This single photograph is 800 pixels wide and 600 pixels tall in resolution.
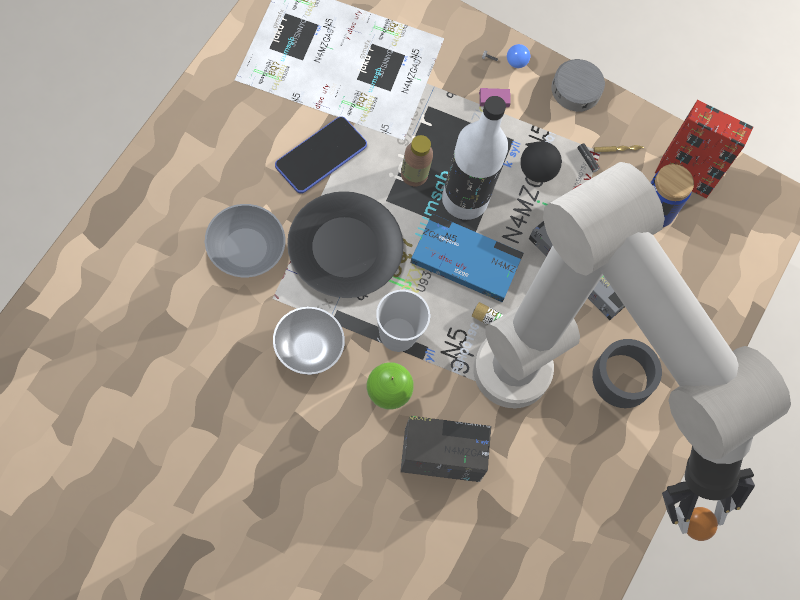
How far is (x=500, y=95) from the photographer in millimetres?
2112

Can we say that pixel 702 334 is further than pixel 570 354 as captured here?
No

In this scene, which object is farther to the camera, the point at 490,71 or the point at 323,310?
the point at 490,71

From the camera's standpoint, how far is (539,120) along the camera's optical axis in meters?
2.12

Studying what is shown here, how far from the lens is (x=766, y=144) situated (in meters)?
2.98

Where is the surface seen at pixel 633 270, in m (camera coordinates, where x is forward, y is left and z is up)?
(1.393, -0.256, 0.032)

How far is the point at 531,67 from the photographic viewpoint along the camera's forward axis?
2.15 m

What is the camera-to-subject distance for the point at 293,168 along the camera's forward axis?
6.679 feet

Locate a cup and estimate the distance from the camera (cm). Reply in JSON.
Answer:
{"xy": [402, 319], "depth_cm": 196.5}

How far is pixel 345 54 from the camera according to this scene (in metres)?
2.13

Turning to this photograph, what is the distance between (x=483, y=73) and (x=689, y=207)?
1.345ft

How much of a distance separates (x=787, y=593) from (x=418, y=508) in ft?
3.61

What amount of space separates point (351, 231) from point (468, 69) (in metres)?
0.36

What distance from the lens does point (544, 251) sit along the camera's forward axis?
2.02 meters

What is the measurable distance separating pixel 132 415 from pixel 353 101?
2.074ft

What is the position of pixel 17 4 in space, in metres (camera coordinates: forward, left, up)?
(2.926, 0.881, 0.681)

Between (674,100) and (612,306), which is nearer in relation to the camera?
(612,306)

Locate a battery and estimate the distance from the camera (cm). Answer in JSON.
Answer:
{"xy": [588, 157], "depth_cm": 208.7}

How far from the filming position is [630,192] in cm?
138.5
